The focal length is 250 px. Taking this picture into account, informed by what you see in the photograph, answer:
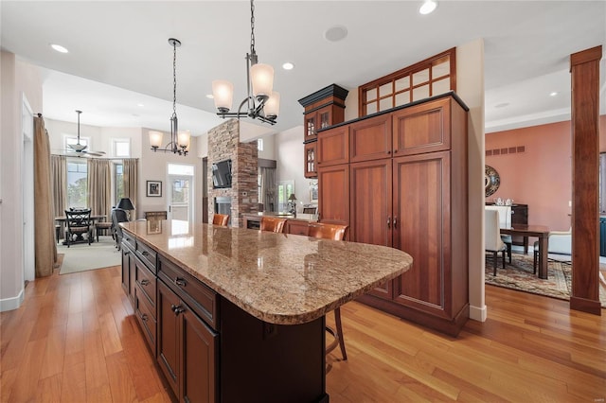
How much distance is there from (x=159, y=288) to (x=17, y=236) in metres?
2.66

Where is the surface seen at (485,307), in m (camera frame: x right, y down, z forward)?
(1.82, 1.06, 2.47)

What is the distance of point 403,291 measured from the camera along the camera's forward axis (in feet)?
8.02

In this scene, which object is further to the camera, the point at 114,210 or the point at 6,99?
the point at 114,210

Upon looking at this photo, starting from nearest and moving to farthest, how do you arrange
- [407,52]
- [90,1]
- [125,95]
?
[90,1] → [407,52] → [125,95]

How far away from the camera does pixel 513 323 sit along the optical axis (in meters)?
2.37

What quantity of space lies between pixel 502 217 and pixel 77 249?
9114mm

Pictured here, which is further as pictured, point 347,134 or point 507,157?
point 507,157

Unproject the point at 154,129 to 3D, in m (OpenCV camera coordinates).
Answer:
(-4.65, -2.27, 7.77)

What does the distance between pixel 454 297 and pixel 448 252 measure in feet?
1.36

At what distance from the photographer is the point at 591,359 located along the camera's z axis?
1.82 m

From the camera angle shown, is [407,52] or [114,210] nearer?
[407,52]

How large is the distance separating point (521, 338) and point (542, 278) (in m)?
2.12

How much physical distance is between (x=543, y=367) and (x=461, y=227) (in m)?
1.12

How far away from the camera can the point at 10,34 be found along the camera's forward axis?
2393 millimetres

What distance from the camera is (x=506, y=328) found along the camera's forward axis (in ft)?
7.47

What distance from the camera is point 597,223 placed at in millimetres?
2533

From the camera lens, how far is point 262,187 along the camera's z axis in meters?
9.77

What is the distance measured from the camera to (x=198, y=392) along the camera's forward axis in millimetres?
1082

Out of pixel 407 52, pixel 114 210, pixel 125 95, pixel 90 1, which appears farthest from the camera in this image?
pixel 114 210

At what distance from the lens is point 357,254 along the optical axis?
133 cm

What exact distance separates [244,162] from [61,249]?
15.2 feet

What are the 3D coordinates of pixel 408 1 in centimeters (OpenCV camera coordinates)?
(84, -159, 197)
